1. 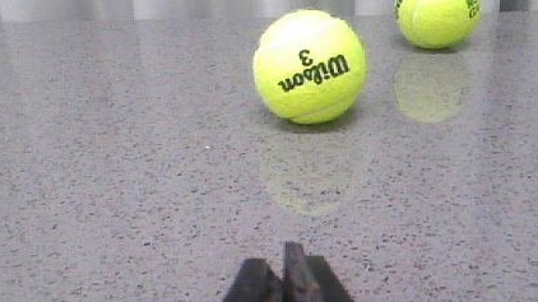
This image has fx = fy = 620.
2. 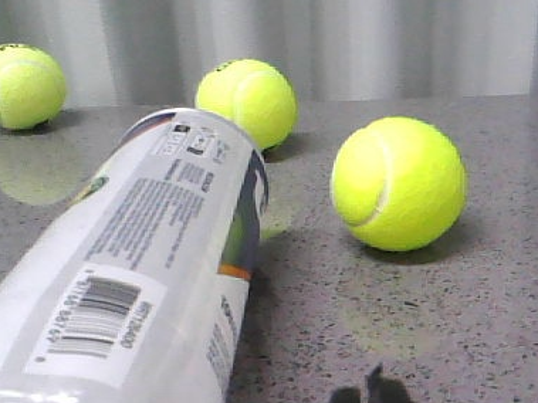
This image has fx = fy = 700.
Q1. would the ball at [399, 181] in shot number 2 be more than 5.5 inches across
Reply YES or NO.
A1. NO

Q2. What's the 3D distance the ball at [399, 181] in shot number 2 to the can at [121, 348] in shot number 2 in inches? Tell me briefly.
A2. Approximately 6.8 inches.

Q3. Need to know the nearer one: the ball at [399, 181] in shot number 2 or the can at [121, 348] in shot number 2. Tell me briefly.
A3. The nearer one is the can.

